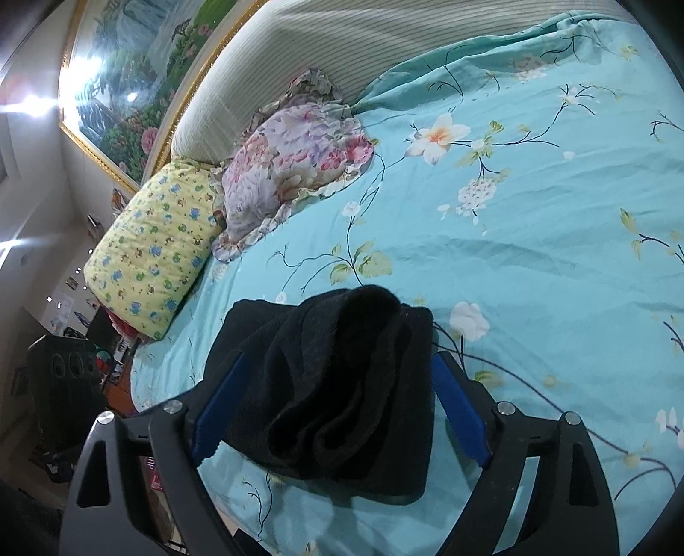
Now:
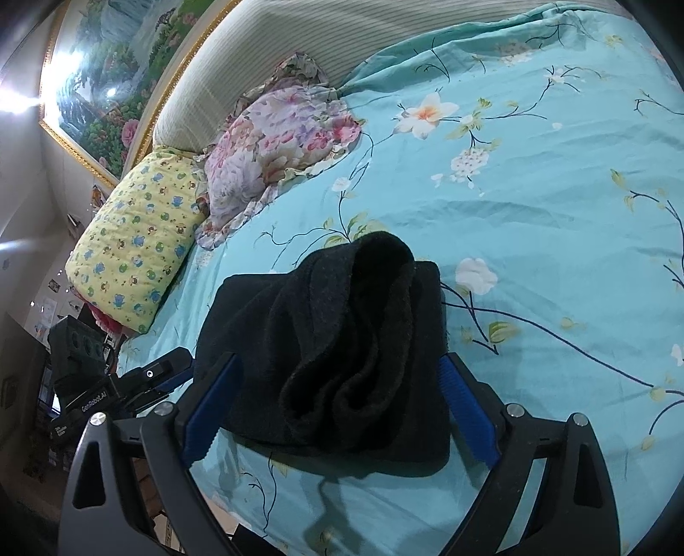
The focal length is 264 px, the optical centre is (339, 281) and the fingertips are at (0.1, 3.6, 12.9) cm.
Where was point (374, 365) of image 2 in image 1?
[355, 408]
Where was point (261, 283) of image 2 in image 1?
[265, 314]
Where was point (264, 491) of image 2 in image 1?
[261, 501]
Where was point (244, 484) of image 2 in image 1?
[244, 493]
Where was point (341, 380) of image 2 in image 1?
[321, 421]
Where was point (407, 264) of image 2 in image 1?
[395, 315]
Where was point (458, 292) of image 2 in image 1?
[450, 335]
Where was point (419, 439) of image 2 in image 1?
[394, 475]
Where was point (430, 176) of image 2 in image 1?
[437, 207]
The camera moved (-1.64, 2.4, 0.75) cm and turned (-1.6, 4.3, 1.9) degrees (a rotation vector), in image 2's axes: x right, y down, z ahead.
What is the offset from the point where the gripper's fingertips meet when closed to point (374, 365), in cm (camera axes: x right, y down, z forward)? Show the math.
In image 1: (355, 408)
Lens distortion: small
Corrected for the turn = (355, 408) rotated by (1.6, -4.3, -1.9) degrees = (339, 398)
Disparity in x = 339 - 374 = -35 px
Pixels from centre = 339 - 339 = 0 px
Depth = (focal length * move right - pixels from centre * move ahead) / disparity = (264 * (-1.64) - 0 * 0.75) / (-35) = (-432.96 - 0) / (-35) = -432.96 / (-35) = 12.4 cm
Right of the camera ~ 1.7 cm
Down from the camera ~ 4.1 cm
Offset = (right, down, depth) - fingertips = (1.7, 4.1, 12.4) - (0.1, 3.6, 12.9) = (1.6, 0.5, -0.5) cm
Between the fingers? yes
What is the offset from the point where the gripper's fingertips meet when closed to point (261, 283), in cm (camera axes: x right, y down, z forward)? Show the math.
In image 1: (265, 314)
Lens distortion: small
Corrected for the turn = (265, 314) rotated by (1.6, -4.3, -1.9) degrees = (244, 310)
Disparity in y = 310 - 283 = 27 px
Pixels from centre = 310 - 281 = 29 px
Depth = (focal length * move down - pixels from centre * move ahead) / disparity = (264 * 2.4 - 29 * 0.75) / 27 = (633.6 - 21.75) / 27 = 611.85 / 27 = 22.7 cm
Right of the camera ~ -6.9 cm
Down from the camera ~ 0.1 cm
Offset = (right, down, depth) - fingertips = (-6.9, 0.1, 22.7) - (0.1, 3.6, 12.9) = (-7.0, -3.5, 9.8) cm
Between the fingers? no
